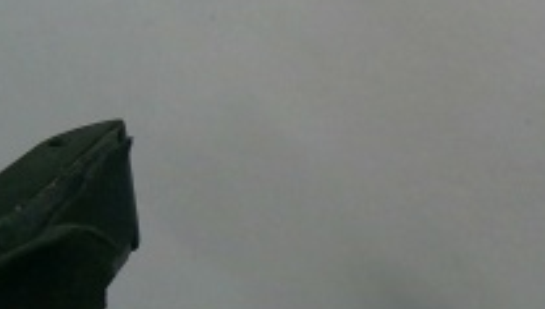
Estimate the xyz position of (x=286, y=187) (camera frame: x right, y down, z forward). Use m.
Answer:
(0.005, 0.010, 0.178)

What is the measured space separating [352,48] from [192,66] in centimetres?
5.6

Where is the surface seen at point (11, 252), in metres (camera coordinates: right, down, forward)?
(-0.028, 0.010, 0.067)

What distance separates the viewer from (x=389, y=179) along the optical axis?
0.175m

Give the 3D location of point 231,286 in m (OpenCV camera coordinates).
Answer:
(-0.011, 0.037, 0.168)

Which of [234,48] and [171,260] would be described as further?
[234,48]

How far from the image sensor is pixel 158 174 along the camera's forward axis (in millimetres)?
185

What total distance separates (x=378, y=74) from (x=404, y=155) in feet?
0.103

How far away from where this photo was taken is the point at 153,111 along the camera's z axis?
0.195m

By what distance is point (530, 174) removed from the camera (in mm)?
171

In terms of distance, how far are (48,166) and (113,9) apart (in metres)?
0.150

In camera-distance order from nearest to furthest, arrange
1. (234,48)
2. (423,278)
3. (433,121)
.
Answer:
(423,278)
(433,121)
(234,48)

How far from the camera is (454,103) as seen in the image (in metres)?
0.184

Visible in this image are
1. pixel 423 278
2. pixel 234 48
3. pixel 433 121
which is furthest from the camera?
pixel 234 48

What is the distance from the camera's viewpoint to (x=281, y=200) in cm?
17.6

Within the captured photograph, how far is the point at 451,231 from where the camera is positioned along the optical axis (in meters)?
0.166

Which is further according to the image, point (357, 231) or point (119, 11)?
point (119, 11)

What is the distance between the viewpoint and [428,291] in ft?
0.525

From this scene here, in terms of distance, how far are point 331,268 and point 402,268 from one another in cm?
2.0

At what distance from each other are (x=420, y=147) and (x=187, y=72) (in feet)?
0.274

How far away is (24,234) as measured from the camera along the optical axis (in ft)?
0.228

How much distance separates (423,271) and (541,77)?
0.264 ft

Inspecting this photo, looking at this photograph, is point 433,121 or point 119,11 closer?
point 433,121
